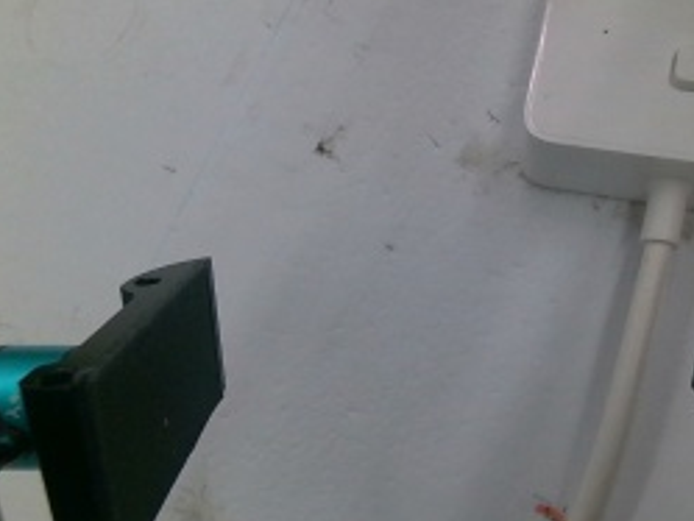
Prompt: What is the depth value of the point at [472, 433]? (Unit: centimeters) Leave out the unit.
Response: 16.9

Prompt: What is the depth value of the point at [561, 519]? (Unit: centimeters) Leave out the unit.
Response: 15.6

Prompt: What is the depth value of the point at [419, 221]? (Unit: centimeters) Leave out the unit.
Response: 19.4

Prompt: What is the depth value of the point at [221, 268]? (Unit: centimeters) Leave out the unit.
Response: 20.8

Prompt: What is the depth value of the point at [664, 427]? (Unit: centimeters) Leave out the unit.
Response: 15.6

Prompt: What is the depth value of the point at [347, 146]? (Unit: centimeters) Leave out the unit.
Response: 20.9

